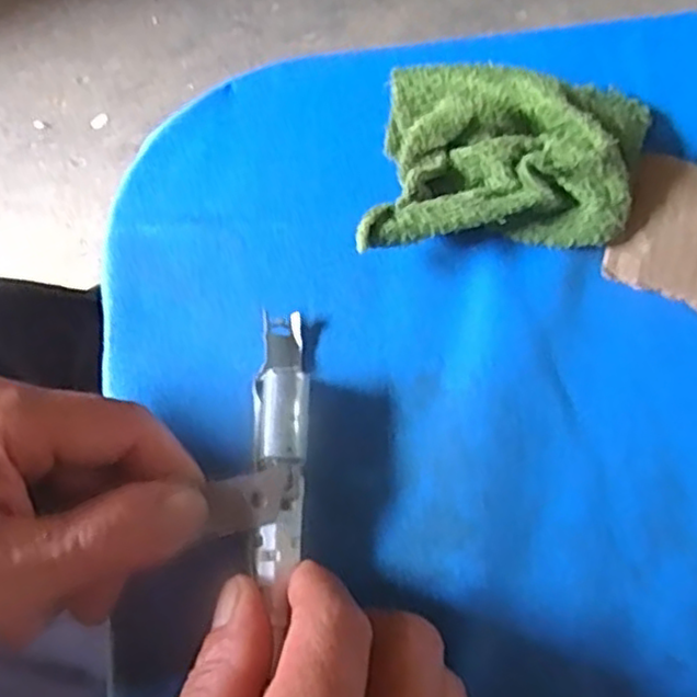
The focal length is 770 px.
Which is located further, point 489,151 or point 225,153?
point 225,153

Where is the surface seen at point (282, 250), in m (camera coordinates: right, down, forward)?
(-0.028, -0.041, 0.320)

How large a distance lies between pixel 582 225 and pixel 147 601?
0.709 feet

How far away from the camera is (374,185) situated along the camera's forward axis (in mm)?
332

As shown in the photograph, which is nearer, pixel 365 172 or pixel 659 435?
pixel 659 435

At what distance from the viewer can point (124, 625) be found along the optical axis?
0.828 feet

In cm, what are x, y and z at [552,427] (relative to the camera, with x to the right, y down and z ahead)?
(7.5, 2.9, 28.3)

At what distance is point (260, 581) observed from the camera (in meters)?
0.246

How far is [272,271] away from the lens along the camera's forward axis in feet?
1.032

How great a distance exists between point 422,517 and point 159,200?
6.82 inches

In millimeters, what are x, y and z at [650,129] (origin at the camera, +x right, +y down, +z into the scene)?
(132, -96, 336)

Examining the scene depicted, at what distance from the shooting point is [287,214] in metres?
0.328

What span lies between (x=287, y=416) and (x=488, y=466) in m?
0.074

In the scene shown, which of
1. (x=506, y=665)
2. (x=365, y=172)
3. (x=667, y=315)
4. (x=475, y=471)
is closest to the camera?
(x=506, y=665)

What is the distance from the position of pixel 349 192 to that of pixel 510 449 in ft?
0.430

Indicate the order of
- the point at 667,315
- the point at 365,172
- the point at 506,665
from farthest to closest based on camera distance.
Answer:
the point at 365,172
the point at 667,315
the point at 506,665

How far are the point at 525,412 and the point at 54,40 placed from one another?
4.045 feet

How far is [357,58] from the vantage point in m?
0.362

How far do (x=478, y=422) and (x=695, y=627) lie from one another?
0.320ft

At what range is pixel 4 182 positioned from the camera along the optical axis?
1121mm

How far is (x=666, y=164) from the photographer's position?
0.327m

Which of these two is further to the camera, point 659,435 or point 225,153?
point 225,153

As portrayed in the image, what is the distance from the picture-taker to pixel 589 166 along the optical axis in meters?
0.304
